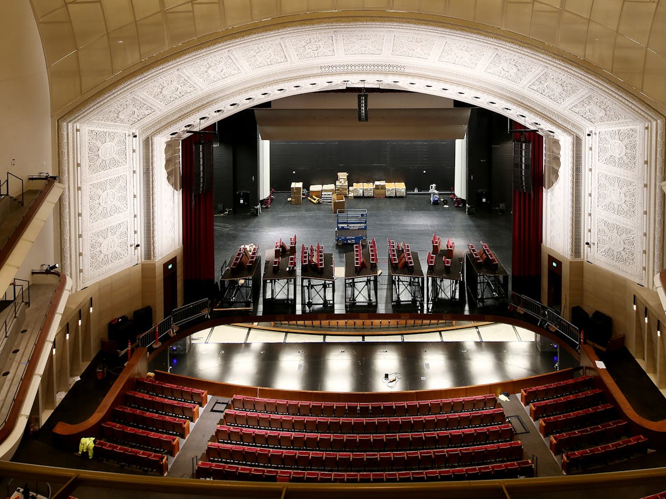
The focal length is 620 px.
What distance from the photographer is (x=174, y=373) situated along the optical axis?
60.8 feet

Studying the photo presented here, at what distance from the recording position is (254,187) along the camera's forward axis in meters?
30.7

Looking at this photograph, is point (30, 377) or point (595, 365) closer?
point (30, 377)

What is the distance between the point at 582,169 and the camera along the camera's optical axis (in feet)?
57.6

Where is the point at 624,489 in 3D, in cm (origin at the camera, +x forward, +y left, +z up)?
(1122, -538, -445)

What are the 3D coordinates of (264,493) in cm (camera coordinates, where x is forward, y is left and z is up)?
(190, 21, -74)

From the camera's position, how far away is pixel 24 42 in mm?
13470

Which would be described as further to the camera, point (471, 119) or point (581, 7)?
point (471, 119)

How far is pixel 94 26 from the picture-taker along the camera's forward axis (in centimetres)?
1438

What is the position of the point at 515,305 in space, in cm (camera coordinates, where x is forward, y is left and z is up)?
(1863, -557, -172)

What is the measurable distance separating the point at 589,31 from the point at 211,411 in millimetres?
13132

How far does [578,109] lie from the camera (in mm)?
16262

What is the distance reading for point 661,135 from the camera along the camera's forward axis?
14.1 m

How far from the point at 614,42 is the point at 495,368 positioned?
377 inches

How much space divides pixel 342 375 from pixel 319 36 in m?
9.38

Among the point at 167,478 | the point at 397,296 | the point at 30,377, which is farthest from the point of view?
the point at 397,296

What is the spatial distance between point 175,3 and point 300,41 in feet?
9.97

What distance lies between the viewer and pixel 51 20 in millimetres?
13961

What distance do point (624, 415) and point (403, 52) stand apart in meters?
10.4

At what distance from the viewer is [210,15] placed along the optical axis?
14.4 meters

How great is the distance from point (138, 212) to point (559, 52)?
12.0 metres

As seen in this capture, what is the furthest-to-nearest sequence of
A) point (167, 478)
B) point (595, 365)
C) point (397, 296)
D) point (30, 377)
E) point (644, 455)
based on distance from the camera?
1. point (397, 296)
2. point (595, 365)
3. point (644, 455)
4. point (30, 377)
5. point (167, 478)

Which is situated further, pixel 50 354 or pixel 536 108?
pixel 536 108
